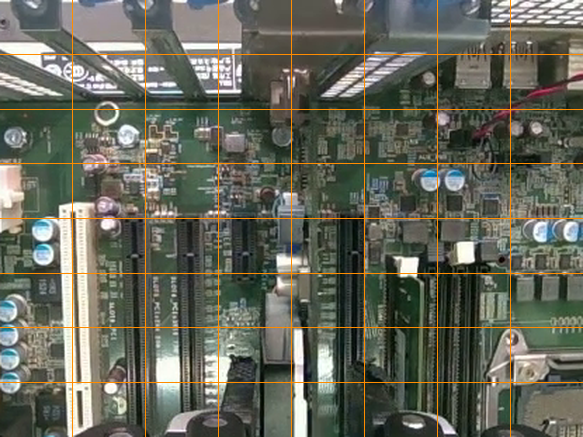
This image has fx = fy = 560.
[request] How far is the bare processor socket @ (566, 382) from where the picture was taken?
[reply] 23 cm.
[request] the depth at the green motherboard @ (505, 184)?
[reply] About 22 cm from the camera.
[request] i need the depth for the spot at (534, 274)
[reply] 23 cm or so.
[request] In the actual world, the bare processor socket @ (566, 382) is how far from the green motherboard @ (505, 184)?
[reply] That's roughly 9 cm.
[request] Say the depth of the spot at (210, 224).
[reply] Looks like 21 cm.
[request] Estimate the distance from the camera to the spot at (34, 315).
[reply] It's 21 cm away.
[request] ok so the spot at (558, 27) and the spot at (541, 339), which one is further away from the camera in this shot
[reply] The spot at (541, 339) is further away.
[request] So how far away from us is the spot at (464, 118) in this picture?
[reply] It's 22 cm away.
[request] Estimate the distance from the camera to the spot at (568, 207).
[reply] I'd estimate 22 cm.
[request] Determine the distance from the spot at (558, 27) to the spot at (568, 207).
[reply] Approximately 8 cm.
